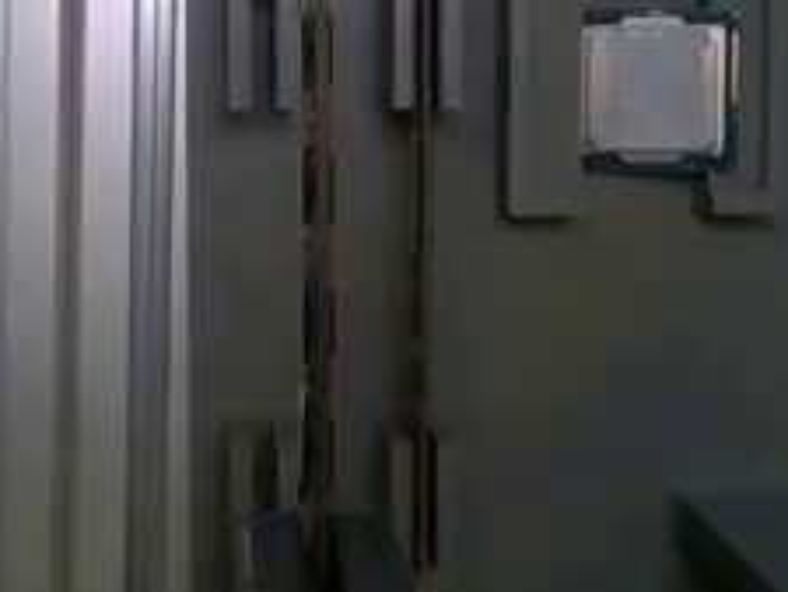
the small square chip camera depth	0.32m.
estimated width of the small square chip	0.03m.
the grey plastic holder plate near (x=639, y=338) depth estimate	0.33m.
